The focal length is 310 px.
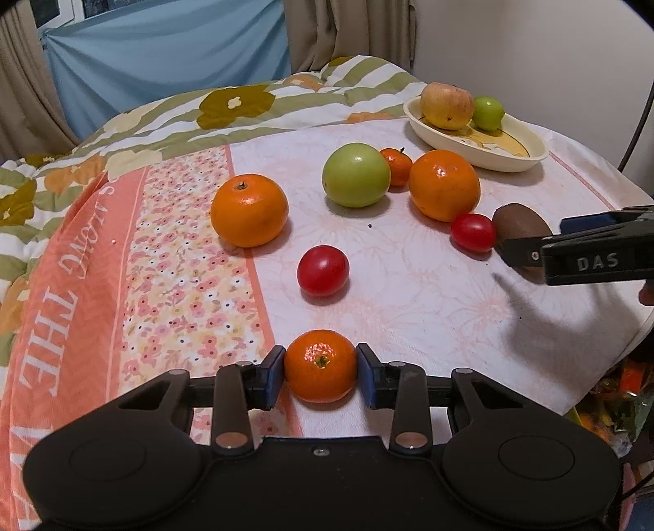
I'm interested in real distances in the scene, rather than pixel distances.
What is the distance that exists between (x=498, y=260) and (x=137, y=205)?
34.7 cm

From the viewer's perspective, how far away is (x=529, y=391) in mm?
145

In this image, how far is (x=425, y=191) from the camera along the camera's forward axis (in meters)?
0.215

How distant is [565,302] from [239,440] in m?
0.241

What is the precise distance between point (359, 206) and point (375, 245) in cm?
3.9

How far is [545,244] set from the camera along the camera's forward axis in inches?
5.19

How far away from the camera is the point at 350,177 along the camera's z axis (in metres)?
0.220

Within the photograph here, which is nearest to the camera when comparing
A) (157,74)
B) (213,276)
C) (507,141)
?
(213,276)

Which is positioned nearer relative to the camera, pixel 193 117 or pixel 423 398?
pixel 423 398

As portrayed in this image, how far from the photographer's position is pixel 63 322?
14.6 centimetres

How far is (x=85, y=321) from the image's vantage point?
0.163m

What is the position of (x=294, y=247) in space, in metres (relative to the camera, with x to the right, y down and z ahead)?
(-0.020, -0.027, 0.224)

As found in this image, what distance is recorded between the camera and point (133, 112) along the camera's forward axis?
2.934 feet

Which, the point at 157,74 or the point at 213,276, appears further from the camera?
the point at 157,74

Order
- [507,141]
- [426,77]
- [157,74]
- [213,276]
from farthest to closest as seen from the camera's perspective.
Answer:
[426,77], [157,74], [507,141], [213,276]

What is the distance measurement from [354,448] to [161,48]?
1.594 meters

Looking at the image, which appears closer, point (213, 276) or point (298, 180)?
point (213, 276)

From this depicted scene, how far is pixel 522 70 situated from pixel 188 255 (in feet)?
3.999

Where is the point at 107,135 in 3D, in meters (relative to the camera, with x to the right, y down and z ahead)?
(-0.847, -0.587, 0.878)

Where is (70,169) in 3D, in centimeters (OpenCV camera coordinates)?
(-80.5, -36.7, 67.6)

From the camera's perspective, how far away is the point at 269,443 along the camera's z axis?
0.062 metres

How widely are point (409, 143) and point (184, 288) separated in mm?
293

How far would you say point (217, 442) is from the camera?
0.197ft
